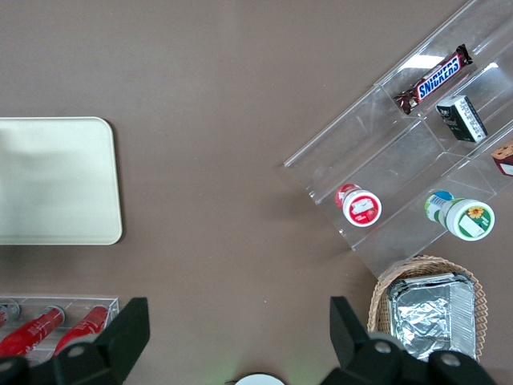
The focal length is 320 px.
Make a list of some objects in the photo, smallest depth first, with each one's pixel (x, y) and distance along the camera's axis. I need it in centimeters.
1. red white canister: [361, 208], 42.4 cm
2. clear plastic bin: [375, 120], 58.8 cm
3. wicker basket: [424, 265], 59.6 cm
4. clear plastic tray: [402, 159], 60.3 cm

